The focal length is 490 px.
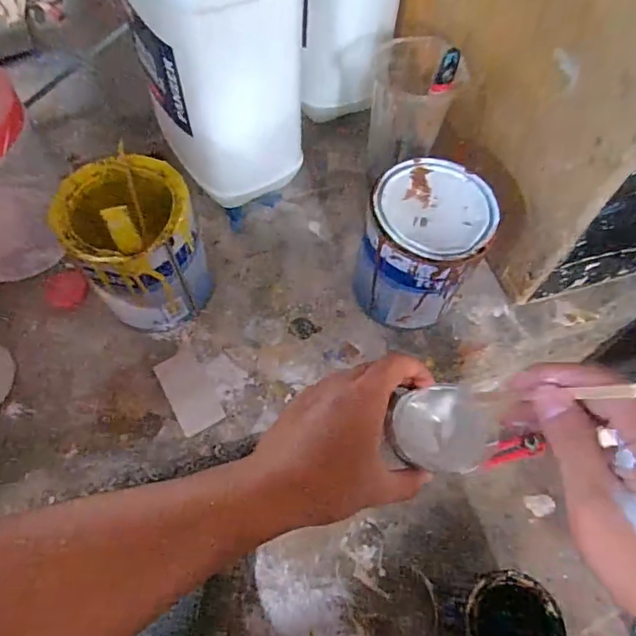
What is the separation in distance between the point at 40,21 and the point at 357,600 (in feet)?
3.02

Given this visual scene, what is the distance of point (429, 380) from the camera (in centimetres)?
37.2

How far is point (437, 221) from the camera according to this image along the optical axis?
41.0cm

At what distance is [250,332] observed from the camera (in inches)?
19.56

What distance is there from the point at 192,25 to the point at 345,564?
2.127 ft

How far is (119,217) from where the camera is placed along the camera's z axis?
0.37 meters

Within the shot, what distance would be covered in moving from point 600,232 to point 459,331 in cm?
15.3

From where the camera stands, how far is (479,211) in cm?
41.3

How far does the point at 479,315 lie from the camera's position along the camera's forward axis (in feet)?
1.67

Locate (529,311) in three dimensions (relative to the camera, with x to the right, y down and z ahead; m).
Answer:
(0.218, -0.007, 0.509)

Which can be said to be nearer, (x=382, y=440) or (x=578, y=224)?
(x=382, y=440)

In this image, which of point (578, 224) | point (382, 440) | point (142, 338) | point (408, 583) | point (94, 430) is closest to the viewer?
point (382, 440)

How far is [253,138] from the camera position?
483 millimetres

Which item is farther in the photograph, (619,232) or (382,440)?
(619,232)

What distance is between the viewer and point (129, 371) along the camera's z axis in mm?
474

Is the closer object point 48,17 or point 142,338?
point 142,338

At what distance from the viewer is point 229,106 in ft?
1.46

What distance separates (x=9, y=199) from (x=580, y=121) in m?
0.58

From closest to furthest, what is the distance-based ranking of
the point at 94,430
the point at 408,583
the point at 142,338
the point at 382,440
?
1. the point at 382,440
2. the point at 94,430
3. the point at 142,338
4. the point at 408,583

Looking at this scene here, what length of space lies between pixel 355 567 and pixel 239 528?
0.44 meters

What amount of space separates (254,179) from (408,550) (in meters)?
0.53

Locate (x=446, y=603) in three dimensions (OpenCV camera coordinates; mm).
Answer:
(171, 381, 657)

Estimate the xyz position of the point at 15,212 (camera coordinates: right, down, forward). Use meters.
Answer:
(-0.346, -0.120, 0.565)
